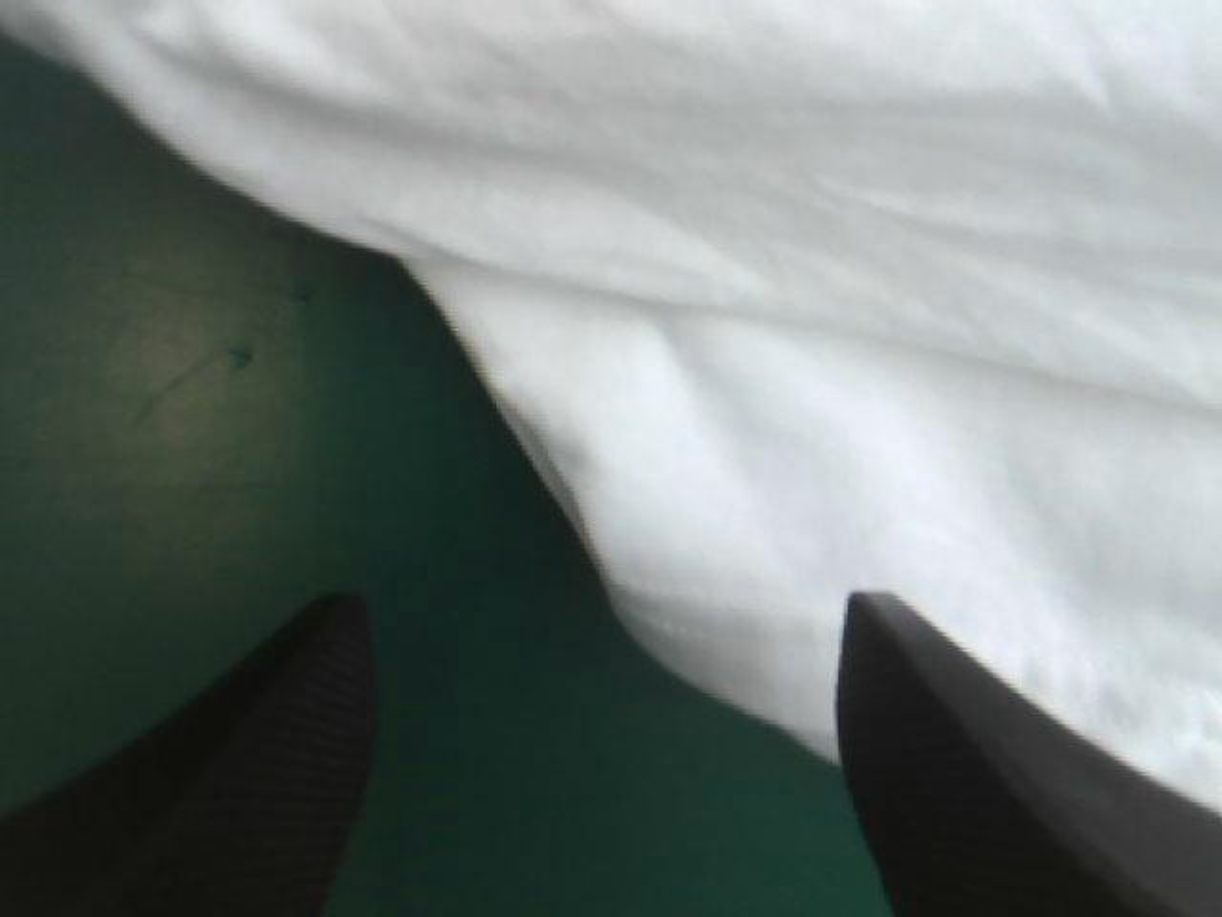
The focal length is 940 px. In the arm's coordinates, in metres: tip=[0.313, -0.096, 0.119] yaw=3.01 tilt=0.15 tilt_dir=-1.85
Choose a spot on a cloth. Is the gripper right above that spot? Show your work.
Cloth: at (829, 295)
Going straight down, the gripper lands at: (609, 576)
Error right in the image: about 0.031 m
Error up in the image: about 0.043 m
Image right, in the arm's axes = (cos(yaw), sin(yaw)) = (cos(3.01), sin(3.01)) = (-0.991, 0.131)
Image up, in the arm's axes = (-sin(yaw), cos(yaw)) = (-0.131, -0.991)
Move = error right * image right + error up * image up = 0.031 * (-0.991, 0.131) + 0.043 * (-0.131, -0.991) = (-0.036, -0.039) m
Goal = tip + move = (0.313, -0.096) + (-0.036, -0.039) = (0.277, -0.135) m
Distance to move = sqrt((-0.036)^2 + (-0.039)^2) = 0.053 m
Lined up (within 0.02 m)? 0.053 >= 0.02, so no
